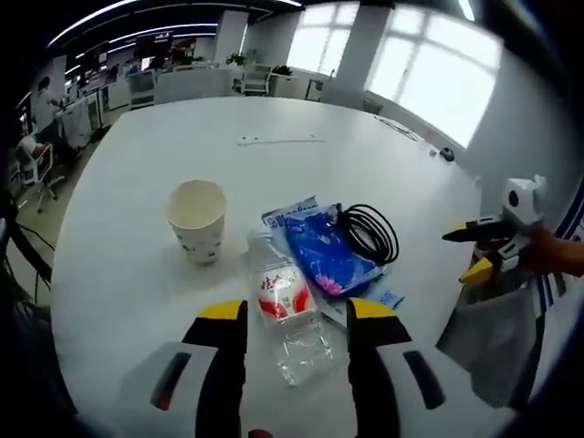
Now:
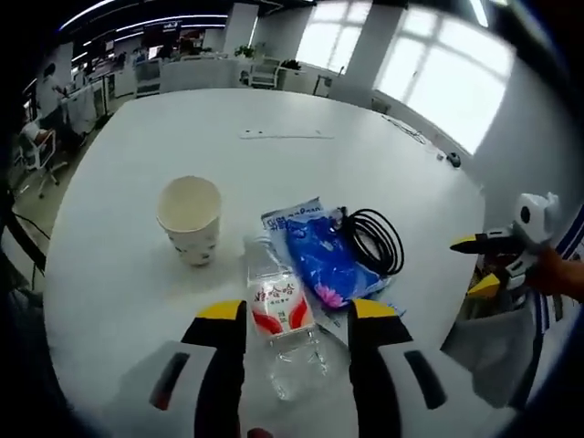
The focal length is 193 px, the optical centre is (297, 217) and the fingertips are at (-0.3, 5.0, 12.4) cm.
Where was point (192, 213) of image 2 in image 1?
[199, 211]
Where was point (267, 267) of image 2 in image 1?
[270, 259]
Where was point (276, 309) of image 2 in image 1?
[281, 296]
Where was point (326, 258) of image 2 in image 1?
[324, 251]
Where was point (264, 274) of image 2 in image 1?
[267, 265]
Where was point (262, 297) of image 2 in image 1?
[267, 286]
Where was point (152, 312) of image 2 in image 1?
[160, 310]
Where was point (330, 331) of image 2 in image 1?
[332, 318]
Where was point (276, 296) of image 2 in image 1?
[280, 284]
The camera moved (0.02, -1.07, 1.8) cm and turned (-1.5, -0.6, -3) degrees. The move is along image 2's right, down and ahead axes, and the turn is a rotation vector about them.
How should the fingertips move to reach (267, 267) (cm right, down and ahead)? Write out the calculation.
Same point in image 1: (270, 259)
Lens distortion: small
With the camera's turn undone = (270, 259) rotated by (1.5, 0.6, 3) degrees = (270, 252)
Disparity in y = 252 - 267 = -15 px
Pixels from centre = 252 - 217 = 35 px
Depth = (focal length * move down - pixels from centre * move ahead) / disparity = (193 * (-1.07) - 35 * 1.8) / (-15) = (-206.51 - 63) / (-15) = -269.51 / (-15) = 18.0 cm
Right of the camera ~ -2.9 cm
Down from the camera ~ 4.8 cm
Offset = (right, down, depth) - fingertips = (-2.9, 4.8, 18.0) - (-0.3, 5.0, 12.4) = (-2.6, -0.2, 5.6) cm
Is that point where the fingertips would close? no
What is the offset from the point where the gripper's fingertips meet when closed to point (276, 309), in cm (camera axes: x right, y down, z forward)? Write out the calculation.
Same point in image 1: (281, 296)
Lens distortion: too large to triangulate
Depth by eye ~ 14.0 cm
Right of the camera ~ -1.7 cm
Down from the camera ~ 7.3 cm
Offset = (right, down, depth) - fingertips = (-1.7, 7.3, 14.0) - (-0.3, 5.0, 12.4) = (-1.4, 2.3, 1.6) cm
Is that point where the fingertips would close? no
